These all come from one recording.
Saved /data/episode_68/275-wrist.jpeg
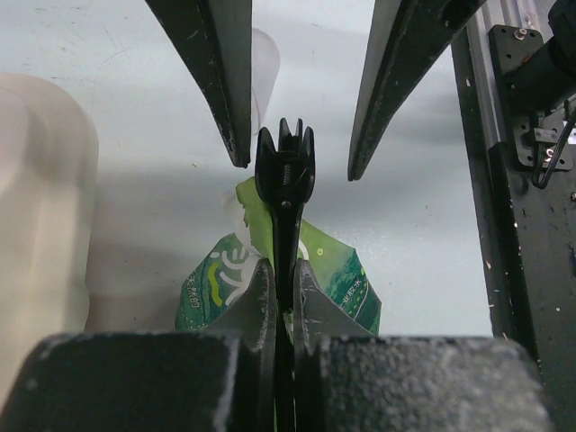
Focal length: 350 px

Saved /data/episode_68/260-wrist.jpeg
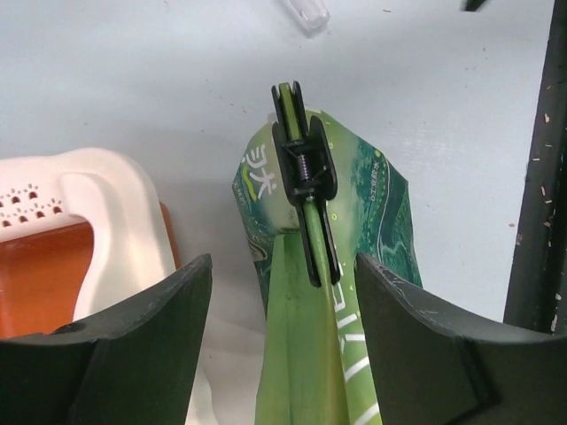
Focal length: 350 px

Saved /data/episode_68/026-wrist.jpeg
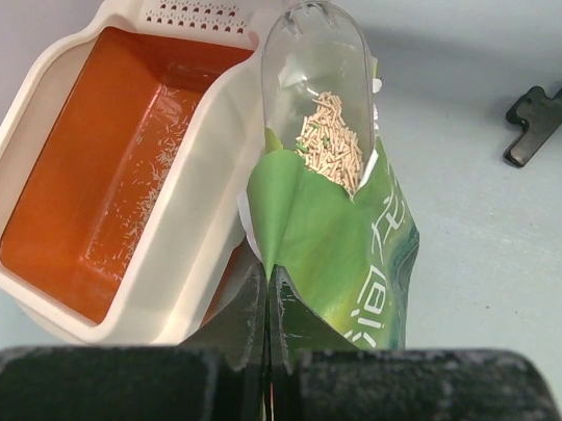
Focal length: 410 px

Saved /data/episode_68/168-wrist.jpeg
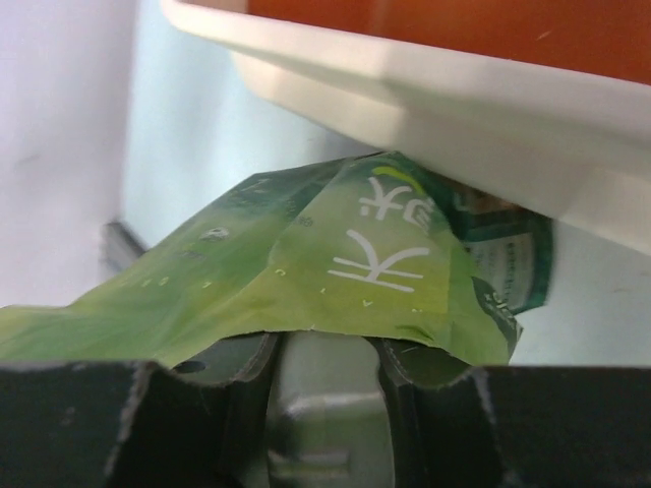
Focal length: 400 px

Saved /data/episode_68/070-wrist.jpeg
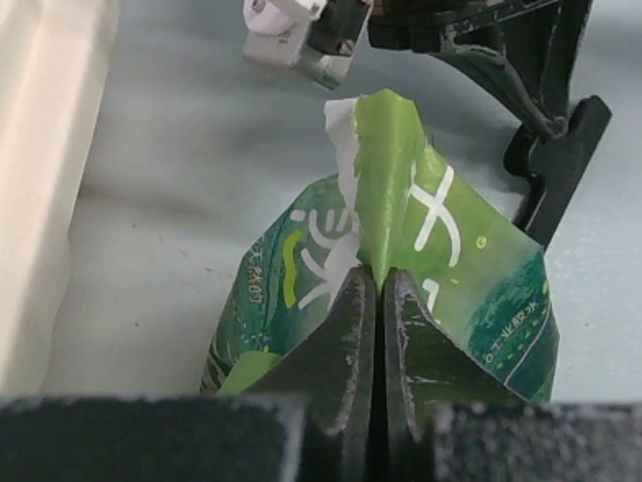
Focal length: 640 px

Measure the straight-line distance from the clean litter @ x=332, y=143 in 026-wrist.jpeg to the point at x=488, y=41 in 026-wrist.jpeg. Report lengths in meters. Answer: 0.335
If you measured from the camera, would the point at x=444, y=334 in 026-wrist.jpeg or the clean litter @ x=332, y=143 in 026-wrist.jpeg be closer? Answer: clean litter @ x=332, y=143 in 026-wrist.jpeg
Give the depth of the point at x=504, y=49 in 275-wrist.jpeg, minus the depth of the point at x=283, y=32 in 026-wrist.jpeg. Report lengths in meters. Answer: 0.199
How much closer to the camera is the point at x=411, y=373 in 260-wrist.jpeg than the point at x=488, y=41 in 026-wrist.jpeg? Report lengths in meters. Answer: 0.355
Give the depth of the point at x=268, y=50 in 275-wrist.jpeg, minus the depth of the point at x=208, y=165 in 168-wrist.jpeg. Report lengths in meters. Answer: -0.086
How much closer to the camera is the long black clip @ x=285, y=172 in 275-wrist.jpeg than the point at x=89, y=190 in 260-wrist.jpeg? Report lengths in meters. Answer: 0.088
